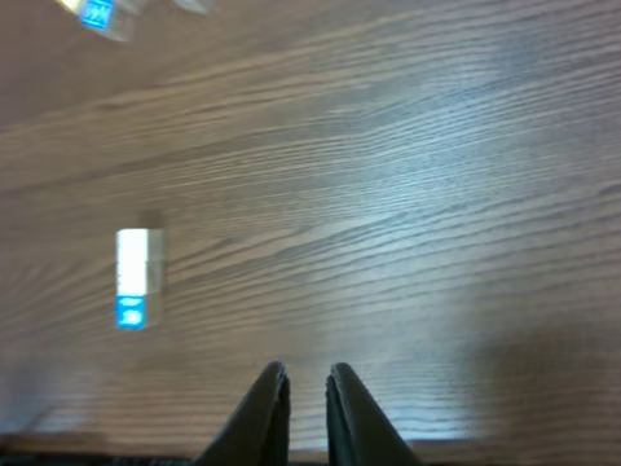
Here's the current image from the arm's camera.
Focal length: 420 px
[request] Which is more close to camera, pixel [468, 313] or pixel [150, 174]?
A) pixel [150, 174]
B) pixel [468, 313]
[reply] B) pixel [468, 313]
[request] I'd like to know which is nearer the camera: pixel [102, 126] or pixel [370, 223].
A) pixel [370, 223]
B) pixel [102, 126]
[reply] A) pixel [370, 223]
[request] What distance is pixel [225, 218] from the camera at?
A) 396mm
B) 643mm
[reply] A) 396mm
[request] Find the distance between pixel [370, 223] and pixel [307, 249].
A) 60mm
B) 31mm
[reply] A) 60mm
[request] which one is more distant pixel [610, 197] or pixel [307, 249]
A) pixel [610, 197]
B) pixel [307, 249]
[reply] B) pixel [307, 249]
[request] I'd like to know the distance between pixel [468, 313] and pixel [225, 218].
A) 373mm
B) 998mm
C) 611mm
D) 228mm
[reply] D) 228mm
